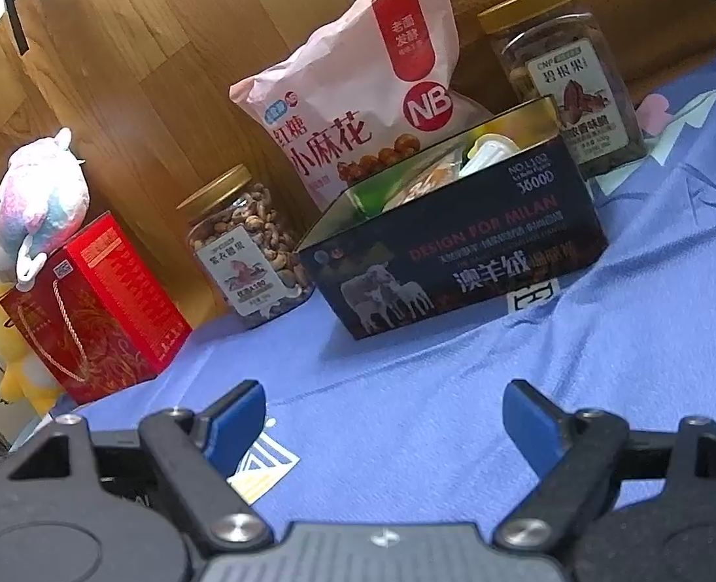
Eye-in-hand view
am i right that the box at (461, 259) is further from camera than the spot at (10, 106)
No.
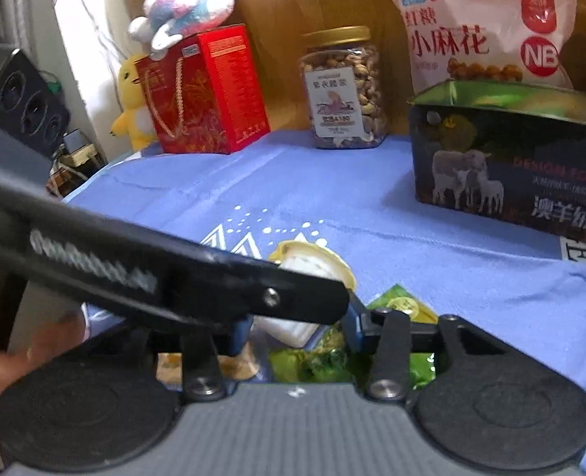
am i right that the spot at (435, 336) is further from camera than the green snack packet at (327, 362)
No.
